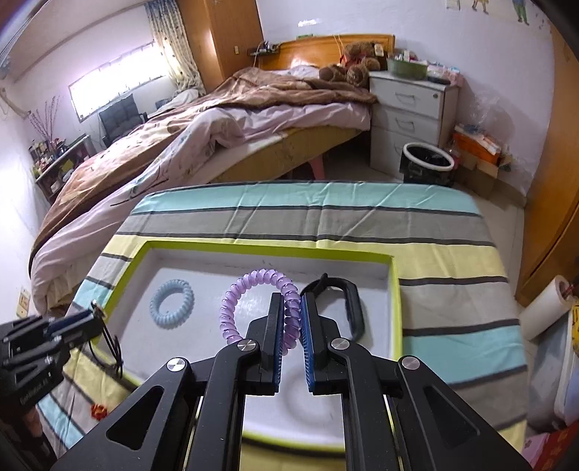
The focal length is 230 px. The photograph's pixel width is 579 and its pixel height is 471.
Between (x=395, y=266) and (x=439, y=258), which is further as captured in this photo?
(x=439, y=258)

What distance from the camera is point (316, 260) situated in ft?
0.665

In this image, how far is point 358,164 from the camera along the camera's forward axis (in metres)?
1.306

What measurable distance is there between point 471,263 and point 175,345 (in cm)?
31.4

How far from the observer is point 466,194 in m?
0.260

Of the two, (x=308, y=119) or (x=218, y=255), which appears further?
(x=308, y=119)

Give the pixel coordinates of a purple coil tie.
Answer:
(254, 302)

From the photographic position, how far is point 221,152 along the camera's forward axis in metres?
0.752

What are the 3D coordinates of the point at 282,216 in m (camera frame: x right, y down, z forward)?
(-0.009, -0.023, 0.284)

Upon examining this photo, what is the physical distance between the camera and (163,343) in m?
0.181

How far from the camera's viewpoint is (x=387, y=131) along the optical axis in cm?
103.4

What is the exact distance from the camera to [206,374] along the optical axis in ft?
0.200

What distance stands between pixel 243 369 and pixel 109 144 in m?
2.716

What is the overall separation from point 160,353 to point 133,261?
11.9 centimetres

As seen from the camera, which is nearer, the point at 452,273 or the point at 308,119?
the point at 452,273

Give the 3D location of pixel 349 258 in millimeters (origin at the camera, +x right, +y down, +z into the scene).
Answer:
(52, 20, 192)

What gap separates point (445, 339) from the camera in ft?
0.474

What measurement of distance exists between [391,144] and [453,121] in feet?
1.458
